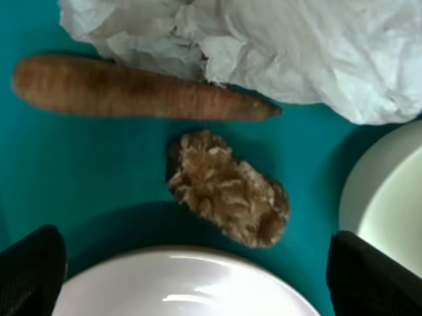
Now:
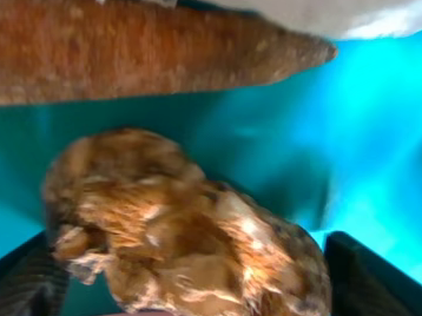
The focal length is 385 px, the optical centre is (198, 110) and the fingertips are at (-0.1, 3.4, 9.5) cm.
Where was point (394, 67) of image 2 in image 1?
[308, 123]
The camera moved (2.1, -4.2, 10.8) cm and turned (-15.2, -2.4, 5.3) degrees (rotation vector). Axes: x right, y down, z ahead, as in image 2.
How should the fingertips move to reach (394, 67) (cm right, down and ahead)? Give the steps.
Same point in image 1: (308, 123)
Lens distortion: small
Without the rotation = (308, 123) rotated by (15.2, 2.4, -5.3) degrees = (325, 7)
Parallax in x = 325 - 394 = -69 px
Pixels from centre = 325 - 198 = 127 px
Depth = (focal length * move right - pixels from centre * move ahead) / parallax = (385 * 2.1 - 127 * 10.8) / (-69) = (808.5 - 1371.6) / (-69) = -563.1 / (-69) = 8.2 cm
Right of the camera = (x - centre x) * depth / focal length = (394 - 198) * 8.2 / 385 = 4.2 cm
Down from the camera = (y - centre y) * depth / focal length = (67 - 110) * 8.2 / 385 = -0.9 cm
From the fingertips = (right, down, depth) - fingertips = (4.2, -0.9, 8.2) - (-0.1, 3.4, 9.5) = (4.3, -4.3, -1.3) cm
If I closed now, would that point be between the fingertips? no
